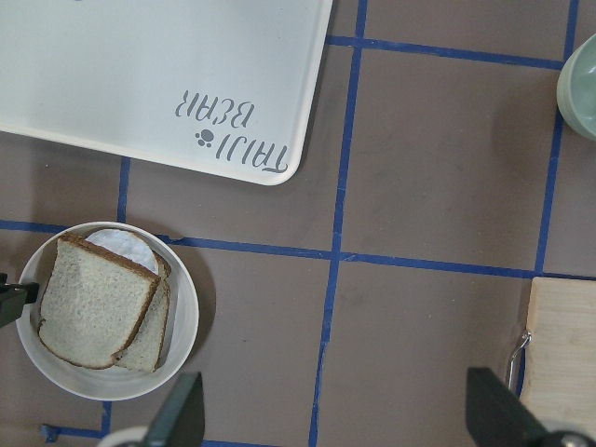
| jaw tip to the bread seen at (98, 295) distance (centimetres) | 36.6 |
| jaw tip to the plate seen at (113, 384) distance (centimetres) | 42.1 |
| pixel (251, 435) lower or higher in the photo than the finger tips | lower |
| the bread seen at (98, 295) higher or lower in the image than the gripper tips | higher |
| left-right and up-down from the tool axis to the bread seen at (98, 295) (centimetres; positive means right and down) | (-22.3, 5.0) |
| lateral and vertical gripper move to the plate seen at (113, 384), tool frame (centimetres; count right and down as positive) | (-22.6, 16.2) |
